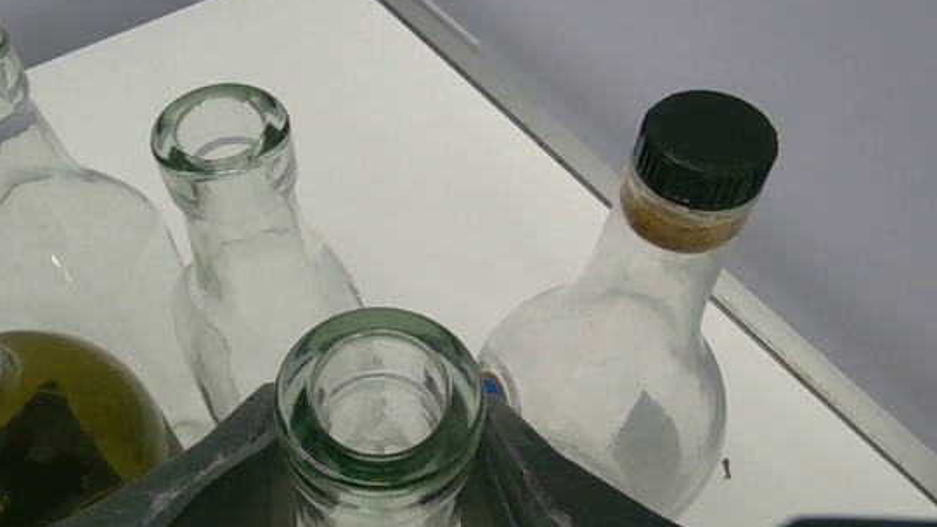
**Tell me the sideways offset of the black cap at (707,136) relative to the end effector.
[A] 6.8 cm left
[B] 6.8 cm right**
B

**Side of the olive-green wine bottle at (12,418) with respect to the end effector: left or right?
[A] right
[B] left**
B

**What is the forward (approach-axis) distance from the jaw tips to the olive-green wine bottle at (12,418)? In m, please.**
0.008 m.

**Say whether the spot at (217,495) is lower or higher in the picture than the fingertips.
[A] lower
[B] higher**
A

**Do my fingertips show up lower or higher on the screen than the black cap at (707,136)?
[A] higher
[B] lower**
B

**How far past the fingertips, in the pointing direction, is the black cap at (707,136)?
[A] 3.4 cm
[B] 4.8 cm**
B

